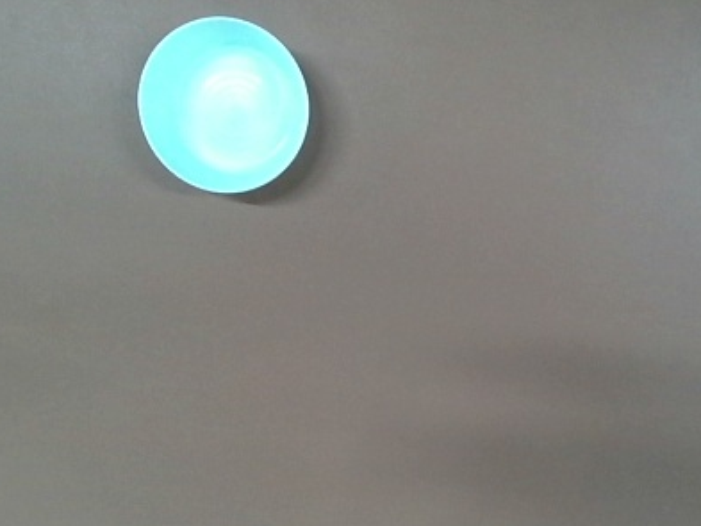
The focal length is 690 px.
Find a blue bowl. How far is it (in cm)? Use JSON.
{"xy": [222, 91], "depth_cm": 52.0}
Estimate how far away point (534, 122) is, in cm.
52.9
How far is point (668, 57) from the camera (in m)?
0.52
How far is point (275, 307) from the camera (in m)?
0.56
